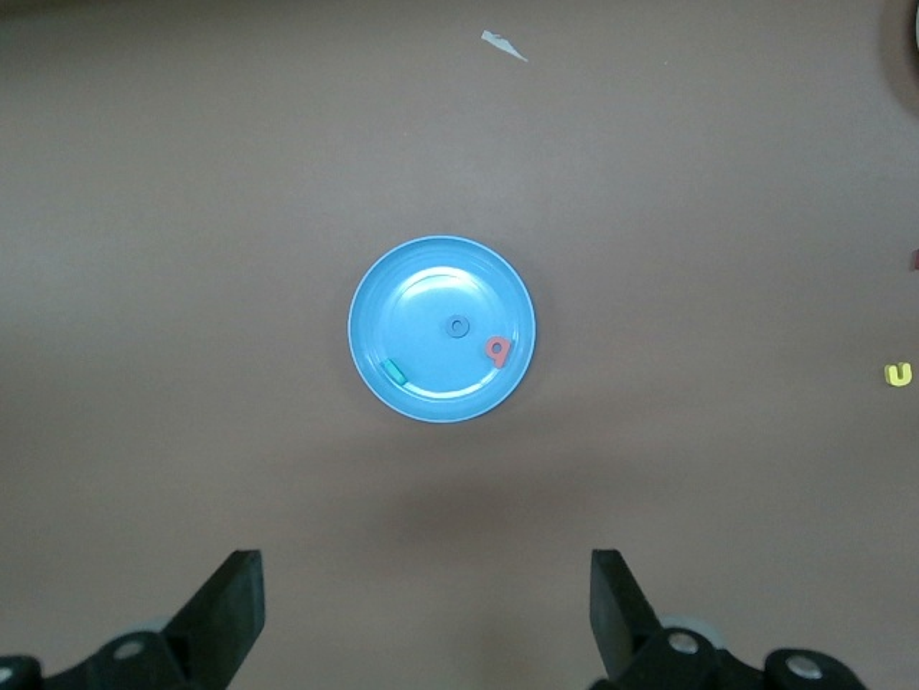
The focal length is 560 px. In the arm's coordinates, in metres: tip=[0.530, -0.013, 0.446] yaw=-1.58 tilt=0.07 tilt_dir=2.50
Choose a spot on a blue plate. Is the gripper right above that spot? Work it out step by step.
Blue plate: pixel (441, 319)
Spot straight below the gripper: (470, 350)
Offset right in the image ≈ -0.030 m
Offset up in the image ≈ 0.034 m
Image right, in the arm's axes = (cos(yaw), sin(yaw)) = (cos(-1.58), sin(-1.58)) = (-0.009, -1.000)
Image up, in the arm's axes = (-sin(yaw), cos(yaw)) = (1.000, -0.009)
Move = offset right × image right + offset up × image up = -0.030 × (-0.009, -1.000) + 0.034 × (1.000, -0.009) = (0.034, 0.030) m
New position = tip + move = (0.530, -0.013) + (0.034, 0.030) = (0.564, 0.017) m
Distance to move = √(0.034² + 0.030²) = 0.045 m
Lined up (within 0.02 m)? 0.045 ≥ 0.02, so no
